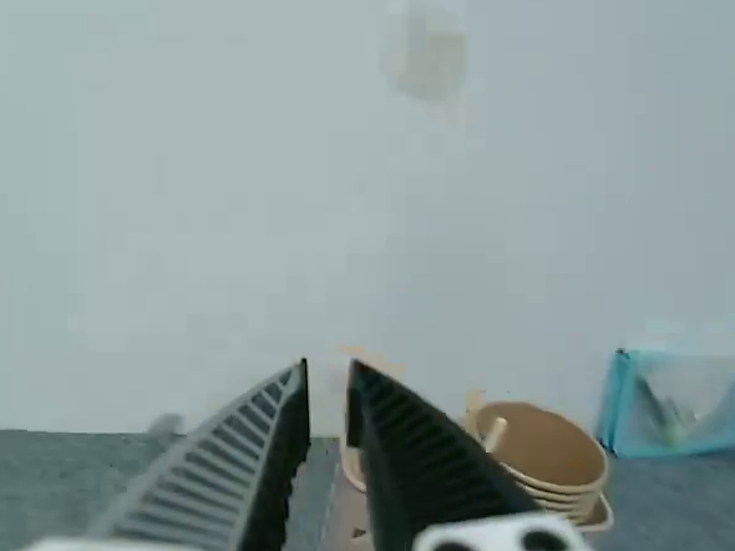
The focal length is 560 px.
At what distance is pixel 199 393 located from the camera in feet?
1.739

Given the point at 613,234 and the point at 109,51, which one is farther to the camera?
the point at 613,234

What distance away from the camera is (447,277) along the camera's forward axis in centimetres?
52.9

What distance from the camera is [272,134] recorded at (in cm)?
44.8

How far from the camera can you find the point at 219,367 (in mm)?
523

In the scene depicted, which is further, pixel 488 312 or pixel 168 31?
pixel 488 312

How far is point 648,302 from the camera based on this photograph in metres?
0.582

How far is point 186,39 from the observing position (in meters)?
0.412

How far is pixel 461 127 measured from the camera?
1.558 feet

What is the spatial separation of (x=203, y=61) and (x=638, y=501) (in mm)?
539

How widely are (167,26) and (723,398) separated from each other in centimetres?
67.6

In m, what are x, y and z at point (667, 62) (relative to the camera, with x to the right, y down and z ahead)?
(0.255, -0.181, 0.484)

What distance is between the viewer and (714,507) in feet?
1.782

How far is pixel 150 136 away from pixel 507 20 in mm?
293

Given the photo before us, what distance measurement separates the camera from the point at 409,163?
47.8 centimetres

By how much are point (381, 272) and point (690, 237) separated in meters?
0.310

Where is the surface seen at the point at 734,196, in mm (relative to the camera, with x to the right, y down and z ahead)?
(354, -76, 547)

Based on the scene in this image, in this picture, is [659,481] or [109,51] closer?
[109,51]

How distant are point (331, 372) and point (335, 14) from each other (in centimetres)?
31.6

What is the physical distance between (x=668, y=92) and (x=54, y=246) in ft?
1.746

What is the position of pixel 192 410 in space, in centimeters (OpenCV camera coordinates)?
(-16.7, 12.9, 53.6)
